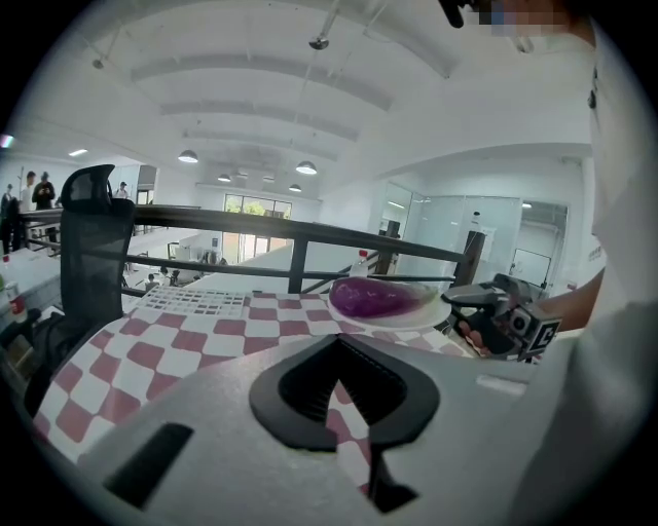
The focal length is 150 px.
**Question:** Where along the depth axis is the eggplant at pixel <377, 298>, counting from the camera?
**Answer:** 0.149 m

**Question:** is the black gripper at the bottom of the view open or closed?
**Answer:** the gripper is open, with a gap between its jaws.

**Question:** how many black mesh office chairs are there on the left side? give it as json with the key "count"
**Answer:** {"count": 1}

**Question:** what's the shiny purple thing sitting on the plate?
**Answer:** it's an eggplant.

